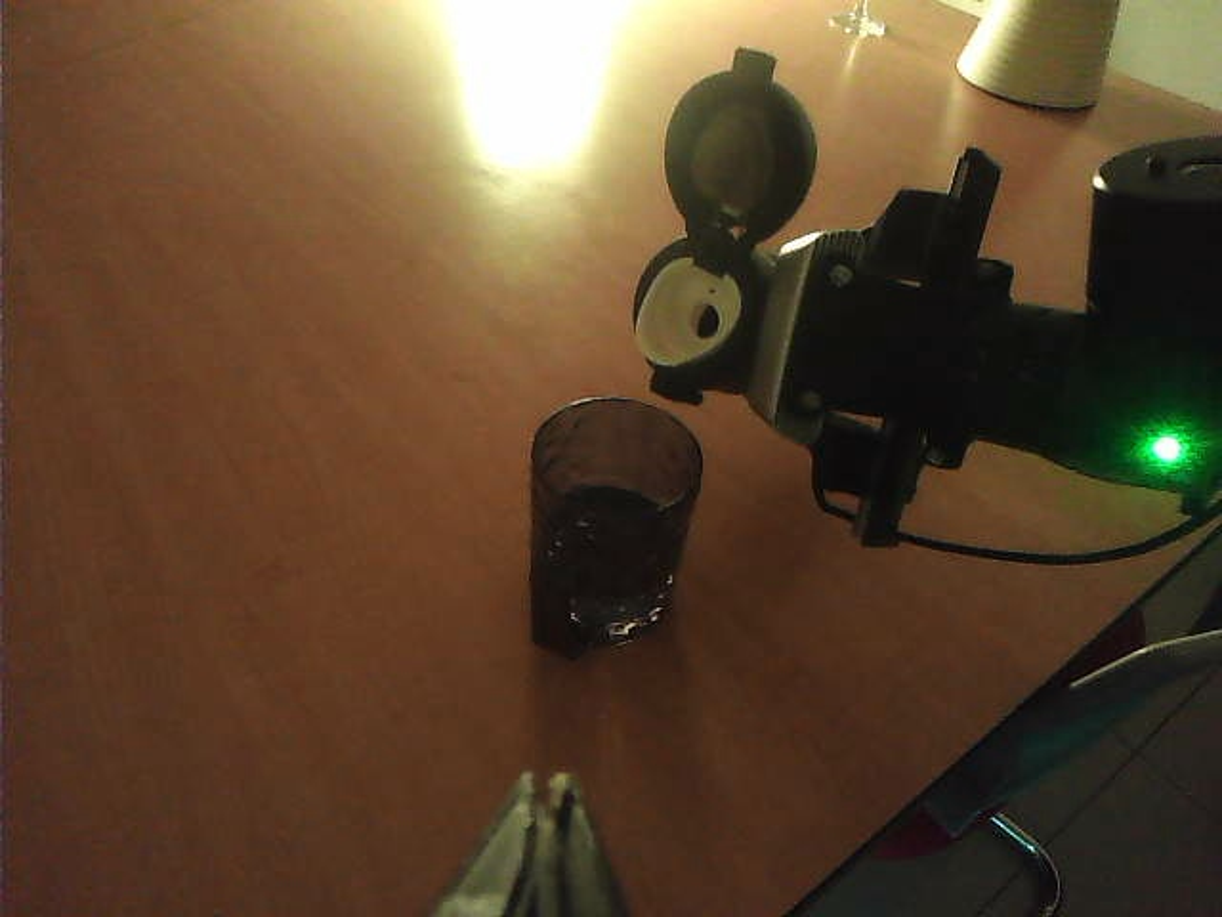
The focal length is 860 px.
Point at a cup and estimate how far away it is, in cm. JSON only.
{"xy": [613, 459], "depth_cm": 43.1}
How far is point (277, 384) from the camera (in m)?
0.552
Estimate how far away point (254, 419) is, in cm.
52.8
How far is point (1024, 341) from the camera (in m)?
0.331
